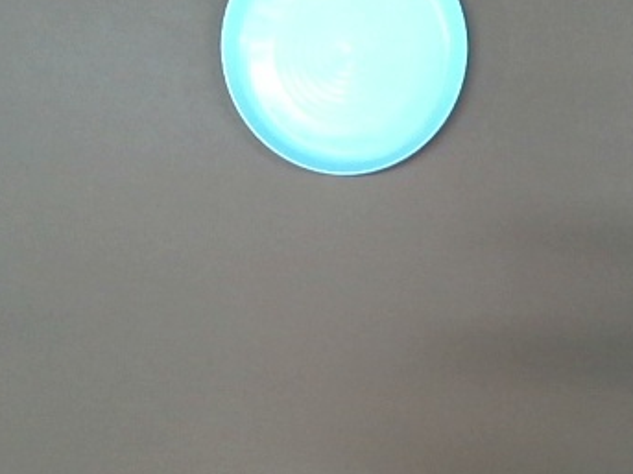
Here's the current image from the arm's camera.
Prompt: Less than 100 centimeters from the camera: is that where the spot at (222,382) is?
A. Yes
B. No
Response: A

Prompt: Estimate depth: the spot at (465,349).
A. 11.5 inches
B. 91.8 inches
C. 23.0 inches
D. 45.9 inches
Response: C

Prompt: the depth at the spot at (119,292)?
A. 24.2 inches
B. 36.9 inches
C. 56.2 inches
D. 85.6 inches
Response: A

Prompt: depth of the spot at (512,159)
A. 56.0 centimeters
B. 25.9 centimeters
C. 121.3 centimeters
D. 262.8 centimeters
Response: A

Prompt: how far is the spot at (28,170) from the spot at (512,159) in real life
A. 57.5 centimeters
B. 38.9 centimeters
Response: B

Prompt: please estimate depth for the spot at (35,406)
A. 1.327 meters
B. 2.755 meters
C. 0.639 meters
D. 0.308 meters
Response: C

